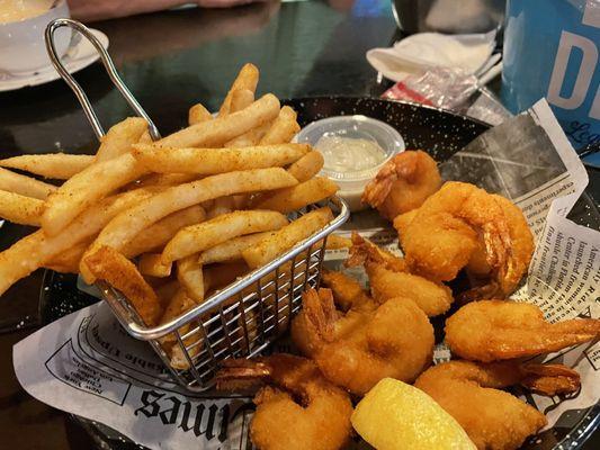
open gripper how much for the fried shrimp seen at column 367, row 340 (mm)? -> 42 mm
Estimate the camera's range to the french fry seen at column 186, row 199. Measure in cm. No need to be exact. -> 38 cm.
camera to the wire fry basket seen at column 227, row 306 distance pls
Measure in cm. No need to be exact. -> It's 39 cm away.
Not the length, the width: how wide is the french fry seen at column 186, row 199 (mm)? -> I'd estimate 10 mm.
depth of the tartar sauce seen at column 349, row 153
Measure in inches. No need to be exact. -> Depth: 20 in.
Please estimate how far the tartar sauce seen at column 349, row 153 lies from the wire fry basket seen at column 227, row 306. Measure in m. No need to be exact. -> My estimate is 0.16 m.
